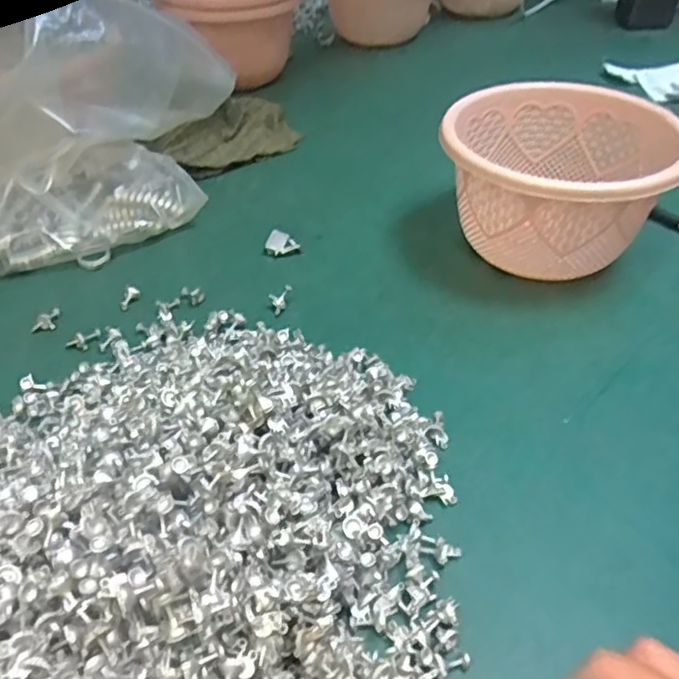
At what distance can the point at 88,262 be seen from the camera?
0.437 metres

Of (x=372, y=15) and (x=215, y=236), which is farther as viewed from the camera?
(x=372, y=15)

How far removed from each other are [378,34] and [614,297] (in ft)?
1.482

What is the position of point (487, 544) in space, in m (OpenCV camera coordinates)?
(0.065, 0.091, 0.289)

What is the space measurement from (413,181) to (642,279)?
0.180 metres

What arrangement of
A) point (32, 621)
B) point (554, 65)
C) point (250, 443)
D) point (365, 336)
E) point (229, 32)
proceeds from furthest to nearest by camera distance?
point (554, 65) → point (229, 32) → point (365, 336) → point (250, 443) → point (32, 621)

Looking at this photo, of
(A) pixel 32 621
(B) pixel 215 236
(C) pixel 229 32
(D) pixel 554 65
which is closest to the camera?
(A) pixel 32 621

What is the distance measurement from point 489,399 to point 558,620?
0.384ft

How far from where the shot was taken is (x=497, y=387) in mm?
359

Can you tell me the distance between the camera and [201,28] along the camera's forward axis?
0.588m

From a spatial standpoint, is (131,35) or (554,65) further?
(554,65)

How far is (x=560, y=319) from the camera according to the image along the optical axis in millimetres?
397

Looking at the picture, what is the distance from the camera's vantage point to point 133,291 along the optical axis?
1.347 ft

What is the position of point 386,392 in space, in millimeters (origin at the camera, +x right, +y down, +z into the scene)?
(24, 27, 335)

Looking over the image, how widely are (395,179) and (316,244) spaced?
97 millimetres

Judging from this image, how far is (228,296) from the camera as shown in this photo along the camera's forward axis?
1.350 feet

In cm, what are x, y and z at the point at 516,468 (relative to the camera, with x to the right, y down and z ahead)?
(8.7, 6.3, 32.0)

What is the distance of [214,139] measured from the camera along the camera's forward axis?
52.4 centimetres

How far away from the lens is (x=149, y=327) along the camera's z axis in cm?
38.9

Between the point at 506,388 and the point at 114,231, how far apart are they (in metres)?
0.280

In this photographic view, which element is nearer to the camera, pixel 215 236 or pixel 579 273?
pixel 579 273

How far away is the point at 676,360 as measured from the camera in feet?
1.228

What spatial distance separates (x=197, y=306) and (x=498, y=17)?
0.598 meters
